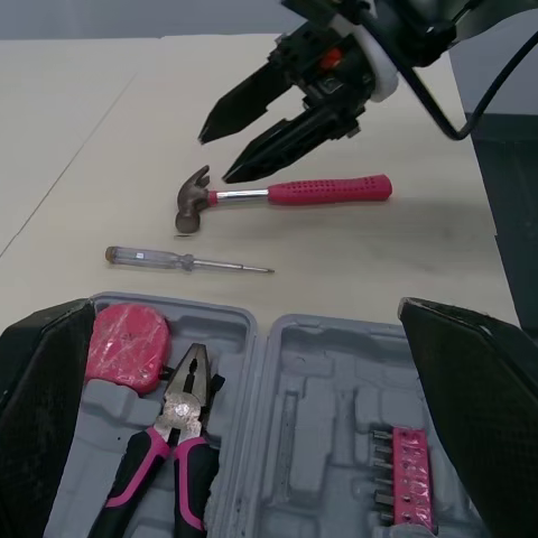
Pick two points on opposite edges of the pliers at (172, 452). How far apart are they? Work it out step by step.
True size ≈ 4.9 cm
Opposite edges: (132, 435), (216, 471)
Apparent size = √((216 − 132)² + (471 − 435)²) = 91 px
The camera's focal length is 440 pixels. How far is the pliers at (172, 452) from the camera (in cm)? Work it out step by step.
Distance from the camera = focal length × true size ÷ apparent size = 440 × 4.9 ÷ 91 = 23.7 cm
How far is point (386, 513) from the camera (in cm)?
20.3
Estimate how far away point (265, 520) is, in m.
0.208
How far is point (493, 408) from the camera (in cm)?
6.9
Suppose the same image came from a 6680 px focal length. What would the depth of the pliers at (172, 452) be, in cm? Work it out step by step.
Distance from the camera = focal length × true size ÷ apparent size = 6680 × 4.9 ÷ 91 = 359.7 cm
